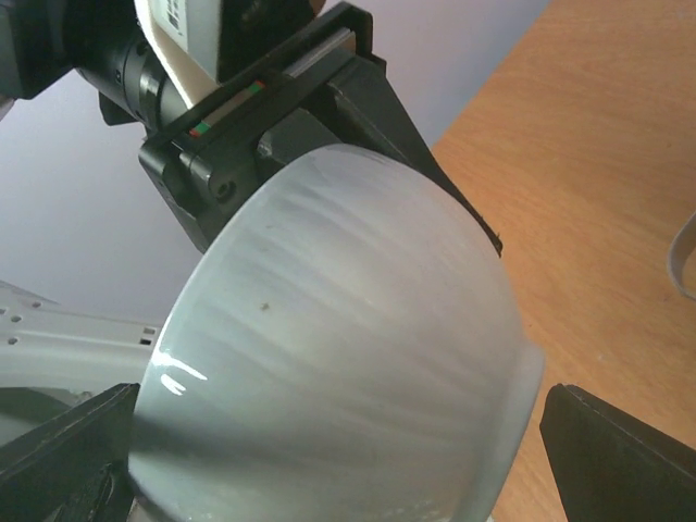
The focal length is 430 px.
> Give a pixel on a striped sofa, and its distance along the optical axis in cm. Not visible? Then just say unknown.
unknown
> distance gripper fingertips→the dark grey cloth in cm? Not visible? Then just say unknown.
unknown
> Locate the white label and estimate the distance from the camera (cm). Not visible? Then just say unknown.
x=179, y=23, 9.7 centimetres
